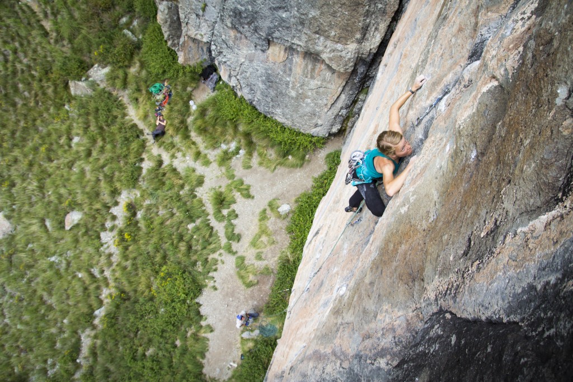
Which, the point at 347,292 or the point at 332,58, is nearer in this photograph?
the point at 347,292

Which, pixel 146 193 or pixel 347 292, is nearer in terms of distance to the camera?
pixel 347 292

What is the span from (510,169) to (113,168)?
37.1ft

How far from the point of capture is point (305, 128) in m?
9.65

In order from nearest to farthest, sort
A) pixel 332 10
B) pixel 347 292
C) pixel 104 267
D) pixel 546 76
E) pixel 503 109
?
1. pixel 546 76
2. pixel 503 109
3. pixel 347 292
4. pixel 332 10
5. pixel 104 267

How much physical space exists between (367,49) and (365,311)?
6.06 m

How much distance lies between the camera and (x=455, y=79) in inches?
163

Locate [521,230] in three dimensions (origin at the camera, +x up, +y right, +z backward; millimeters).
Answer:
(-287, 1723, -2520)

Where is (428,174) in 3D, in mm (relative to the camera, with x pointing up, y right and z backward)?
(167, 1470, -3543)

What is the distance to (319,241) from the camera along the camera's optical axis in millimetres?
7387

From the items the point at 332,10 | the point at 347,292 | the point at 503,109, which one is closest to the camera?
the point at 503,109

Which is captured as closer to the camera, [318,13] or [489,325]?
[489,325]

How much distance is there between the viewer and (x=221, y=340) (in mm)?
9695

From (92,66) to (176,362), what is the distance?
33.3 ft

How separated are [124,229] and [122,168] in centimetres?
199

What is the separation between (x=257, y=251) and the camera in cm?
991

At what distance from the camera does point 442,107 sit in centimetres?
411

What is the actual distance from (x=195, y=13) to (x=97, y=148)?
18.1 feet

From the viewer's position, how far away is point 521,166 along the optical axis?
2.57 meters

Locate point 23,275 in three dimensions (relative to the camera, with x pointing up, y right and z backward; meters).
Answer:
(-2.73, -8.48, -11.08)

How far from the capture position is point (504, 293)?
2527 mm

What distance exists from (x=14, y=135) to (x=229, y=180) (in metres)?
7.71

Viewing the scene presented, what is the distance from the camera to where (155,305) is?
33.2 feet
